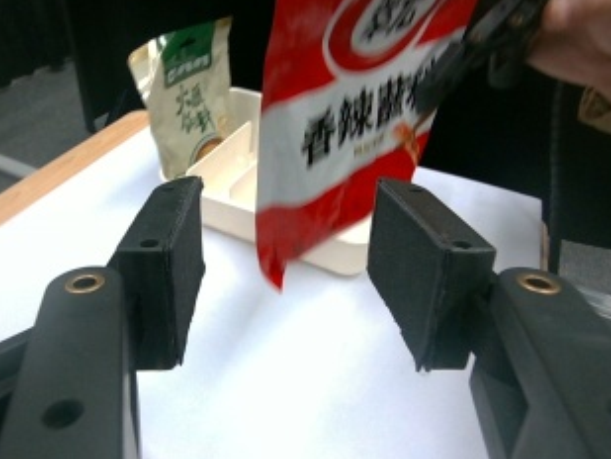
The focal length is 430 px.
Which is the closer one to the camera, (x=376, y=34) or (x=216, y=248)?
(x=376, y=34)

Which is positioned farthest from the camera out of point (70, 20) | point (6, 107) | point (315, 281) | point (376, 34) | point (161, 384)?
point (6, 107)

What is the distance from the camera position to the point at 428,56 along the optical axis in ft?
0.823

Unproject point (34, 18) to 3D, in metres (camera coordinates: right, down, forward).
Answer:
(-1.420, -1.107, 2.107)

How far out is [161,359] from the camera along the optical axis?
3.27 inches

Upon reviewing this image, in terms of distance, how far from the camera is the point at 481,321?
8.0cm

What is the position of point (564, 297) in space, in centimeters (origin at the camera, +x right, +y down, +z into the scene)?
(4.2, 1.1, 7.4)

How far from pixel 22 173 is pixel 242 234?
4.910ft

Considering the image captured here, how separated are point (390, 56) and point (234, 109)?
0.288 m

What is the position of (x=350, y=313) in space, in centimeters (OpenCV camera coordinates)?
(3.8, 7.2, 37.1)

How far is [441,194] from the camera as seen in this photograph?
51.5 centimetres

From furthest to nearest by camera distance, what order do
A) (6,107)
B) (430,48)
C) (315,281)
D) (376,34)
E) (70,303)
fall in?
1. (6,107)
2. (315,281)
3. (430,48)
4. (376,34)
5. (70,303)

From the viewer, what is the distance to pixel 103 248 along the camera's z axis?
0.402 meters

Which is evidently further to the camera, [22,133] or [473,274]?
[22,133]

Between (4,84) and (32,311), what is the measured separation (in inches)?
92.00

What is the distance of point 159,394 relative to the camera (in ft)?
0.975

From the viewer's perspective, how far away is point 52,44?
2247mm

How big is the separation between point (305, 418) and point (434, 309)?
24.3cm

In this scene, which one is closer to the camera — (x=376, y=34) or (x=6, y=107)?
(x=376, y=34)

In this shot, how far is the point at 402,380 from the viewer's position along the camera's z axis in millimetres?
328

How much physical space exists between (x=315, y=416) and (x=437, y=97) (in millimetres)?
224

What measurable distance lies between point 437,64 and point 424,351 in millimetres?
214

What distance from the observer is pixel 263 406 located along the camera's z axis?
30.0cm
